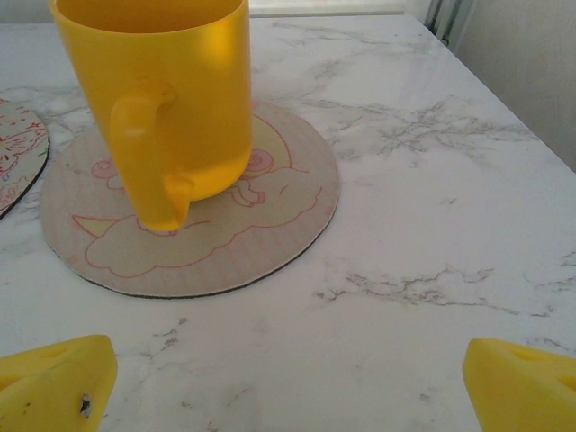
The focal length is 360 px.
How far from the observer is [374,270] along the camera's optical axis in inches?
7.31

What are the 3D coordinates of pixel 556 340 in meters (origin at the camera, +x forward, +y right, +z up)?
(0.166, 0.127, -0.057)

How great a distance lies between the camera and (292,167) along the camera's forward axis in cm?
23.1

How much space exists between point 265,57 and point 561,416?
0.334 m

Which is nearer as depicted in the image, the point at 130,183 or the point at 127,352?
the point at 130,183

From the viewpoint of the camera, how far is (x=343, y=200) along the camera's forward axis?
0.713 ft

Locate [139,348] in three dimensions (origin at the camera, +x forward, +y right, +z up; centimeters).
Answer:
(15.3, -6.5, -5.7)

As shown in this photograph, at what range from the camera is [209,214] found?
0.202 m

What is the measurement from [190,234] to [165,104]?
0.254ft

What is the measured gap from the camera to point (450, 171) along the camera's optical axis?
24.0 centimetres

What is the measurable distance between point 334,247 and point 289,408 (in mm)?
84

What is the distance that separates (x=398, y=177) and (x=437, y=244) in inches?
2.16

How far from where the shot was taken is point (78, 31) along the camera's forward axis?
0.125 meters

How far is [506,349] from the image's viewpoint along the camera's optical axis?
0.081 m

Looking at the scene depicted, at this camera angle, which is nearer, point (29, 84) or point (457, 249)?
point (457, 249)

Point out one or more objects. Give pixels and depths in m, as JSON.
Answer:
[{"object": "round patterned coaster", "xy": [271, 207], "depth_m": 0.208}, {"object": "yellow cup", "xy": [162, 81], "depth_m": 0.136}]

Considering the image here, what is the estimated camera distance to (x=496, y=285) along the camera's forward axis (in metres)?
0.184

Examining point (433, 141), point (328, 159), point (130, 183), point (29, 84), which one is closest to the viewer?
point (130, 183)
